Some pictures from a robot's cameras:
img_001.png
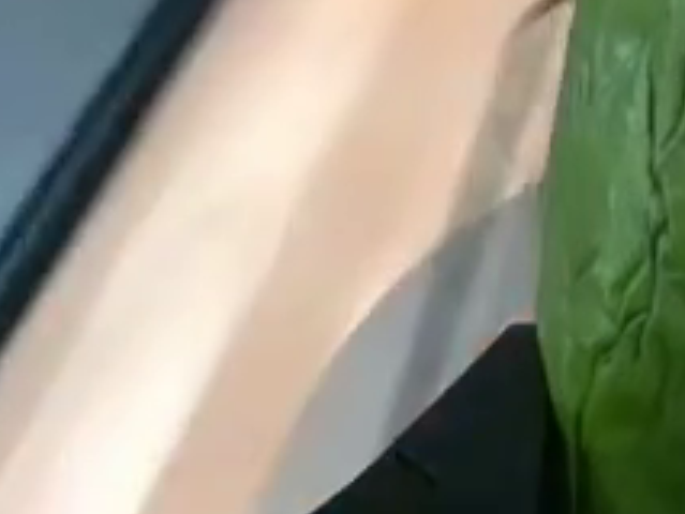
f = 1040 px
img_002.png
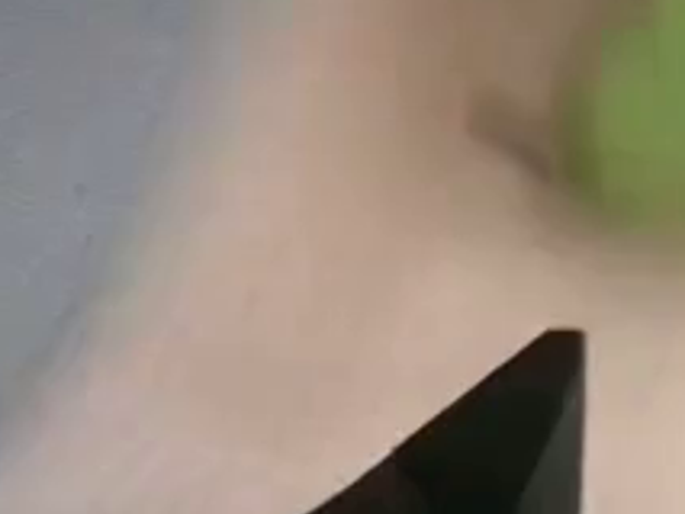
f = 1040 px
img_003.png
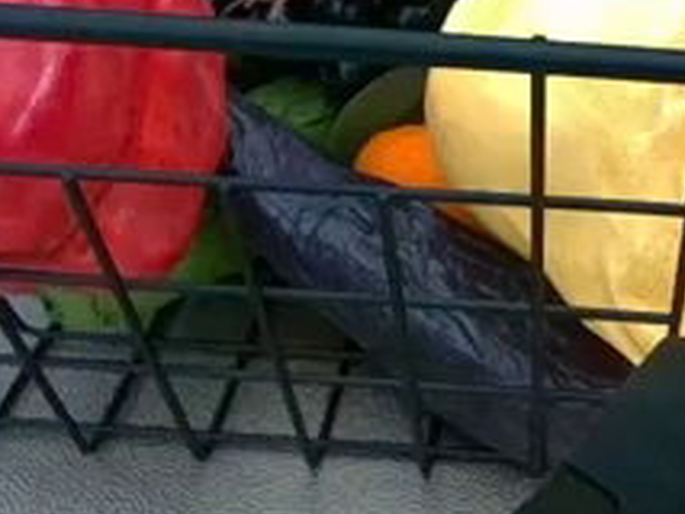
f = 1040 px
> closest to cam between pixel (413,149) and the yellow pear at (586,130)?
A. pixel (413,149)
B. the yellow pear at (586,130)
B
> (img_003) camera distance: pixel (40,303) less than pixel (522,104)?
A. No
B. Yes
A
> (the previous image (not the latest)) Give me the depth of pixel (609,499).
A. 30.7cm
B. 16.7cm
B
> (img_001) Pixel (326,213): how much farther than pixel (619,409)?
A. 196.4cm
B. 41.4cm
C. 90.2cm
B
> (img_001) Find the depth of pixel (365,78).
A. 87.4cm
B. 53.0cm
B
